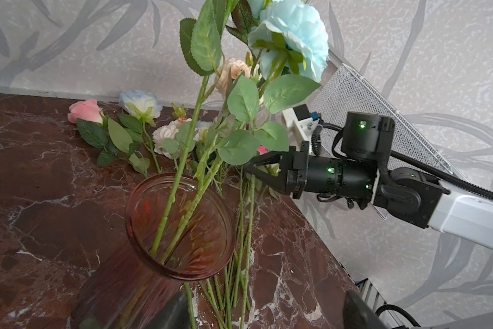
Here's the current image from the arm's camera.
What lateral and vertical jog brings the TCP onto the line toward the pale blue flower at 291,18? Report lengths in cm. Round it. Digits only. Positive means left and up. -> -2, 10
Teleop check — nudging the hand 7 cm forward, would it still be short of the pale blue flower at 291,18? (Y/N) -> Y
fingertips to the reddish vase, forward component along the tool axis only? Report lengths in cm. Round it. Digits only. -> 9
